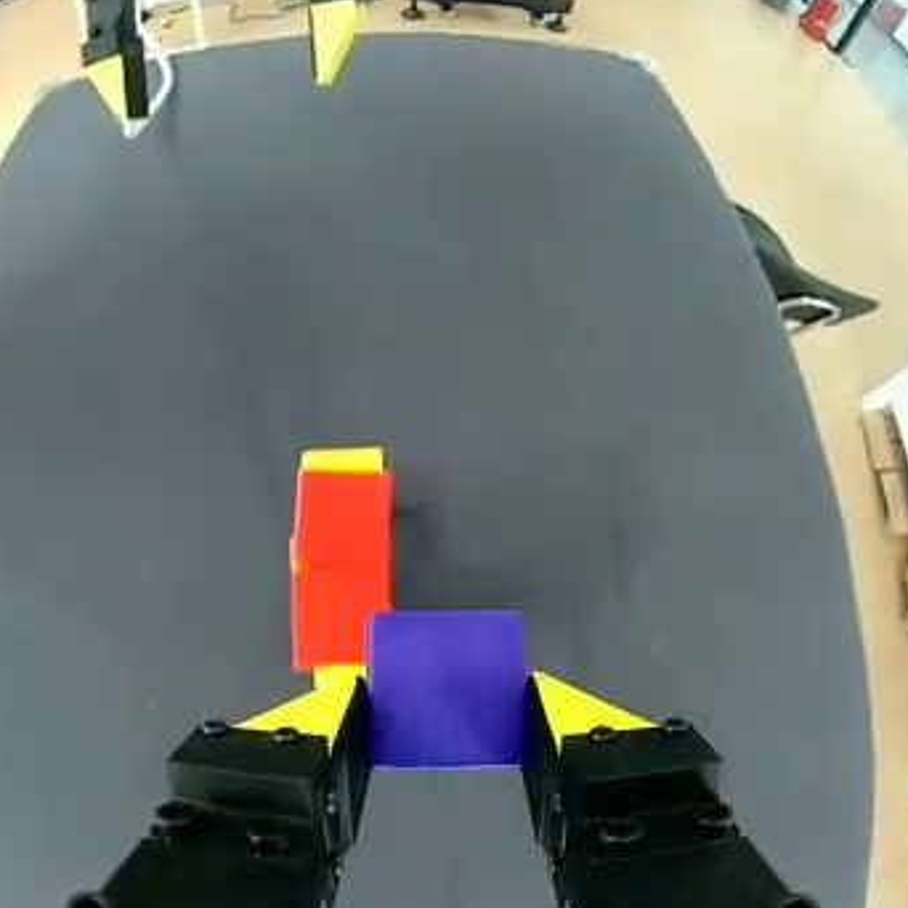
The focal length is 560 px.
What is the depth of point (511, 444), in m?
0.31
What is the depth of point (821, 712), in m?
0.28
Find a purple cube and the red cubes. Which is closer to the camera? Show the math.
Purple cube: at (450, 688), depth ≈ 11.8 cm
Red cubes: at (341, 564), depth ≈ 16.0 cm
Depths: 11.8 < 16.0
Closer to the camera: purple cube
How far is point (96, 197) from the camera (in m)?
0.33
